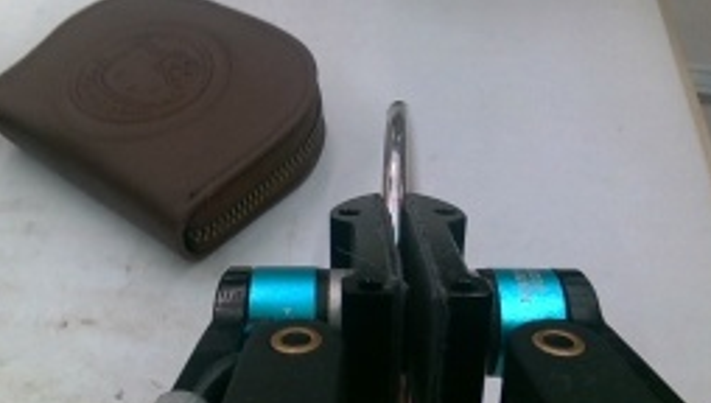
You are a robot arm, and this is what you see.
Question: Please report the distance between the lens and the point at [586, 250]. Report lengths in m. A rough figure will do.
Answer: Around 0.20 meters

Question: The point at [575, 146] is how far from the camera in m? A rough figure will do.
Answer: Around 0.22 meters

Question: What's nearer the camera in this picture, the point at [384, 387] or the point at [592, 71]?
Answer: The point at [384, 387]

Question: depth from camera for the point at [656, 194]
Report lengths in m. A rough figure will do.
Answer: Around 0.21 meters

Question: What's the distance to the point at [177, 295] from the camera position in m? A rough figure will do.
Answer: Around 0.19 meters

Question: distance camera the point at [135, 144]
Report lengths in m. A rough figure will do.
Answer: Around 0.19 meters

